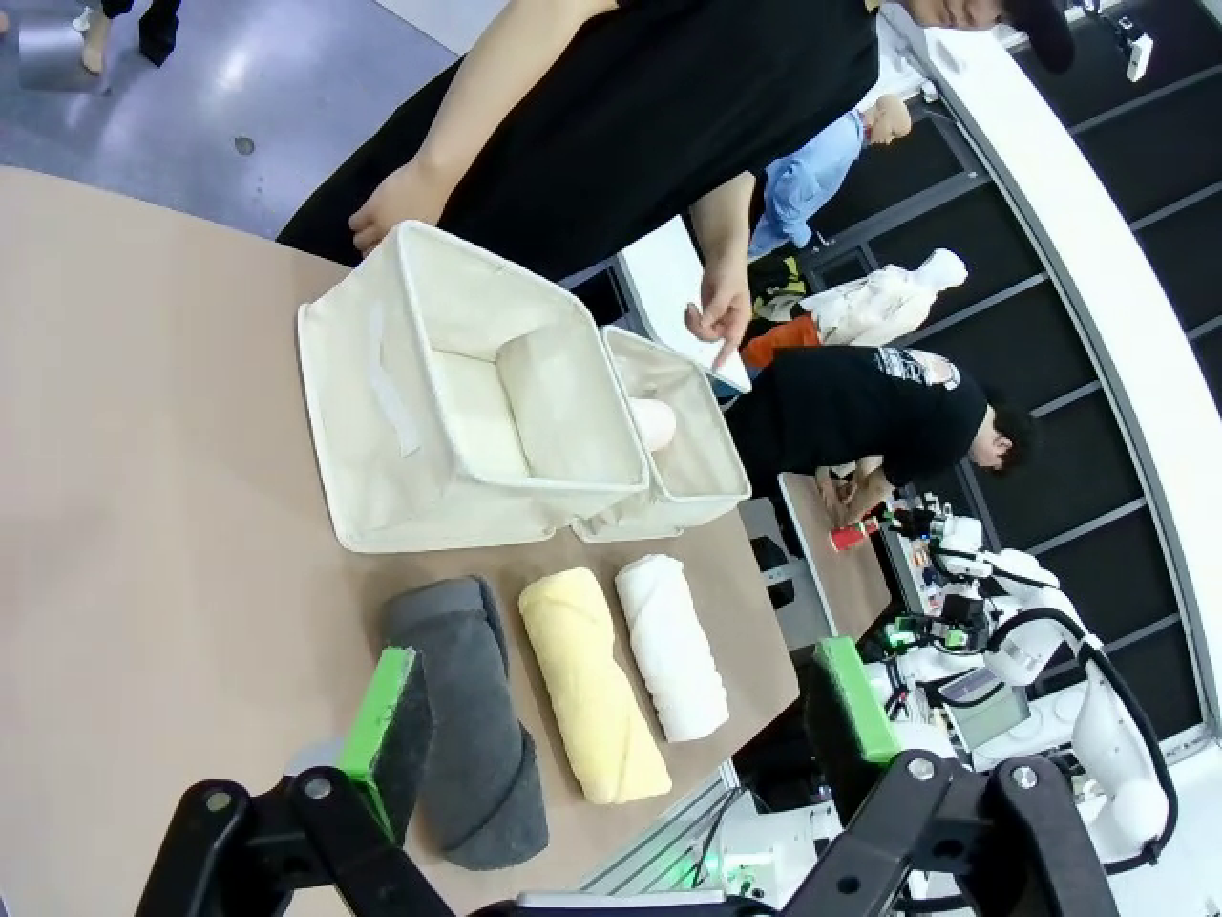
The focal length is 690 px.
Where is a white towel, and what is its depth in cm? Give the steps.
Position in the image: (673, 650)
Edge pixels: (641, 560), (701, 735)
Span in the image = sqrt((701 - 641)**2 + (735 - 560)**2) = 185 px
Physical span ~ 21.0 cm
Distance = focal length * physical span / span in the image = 690 * 21.0 / 185 = 78.3 cm
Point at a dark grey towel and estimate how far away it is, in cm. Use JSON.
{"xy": [482, 797], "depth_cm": 41.8}
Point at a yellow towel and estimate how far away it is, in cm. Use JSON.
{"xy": [617, 763], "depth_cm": 56.3}
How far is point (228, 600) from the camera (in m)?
0.384
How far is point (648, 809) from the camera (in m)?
0.659
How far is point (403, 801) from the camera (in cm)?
11.1
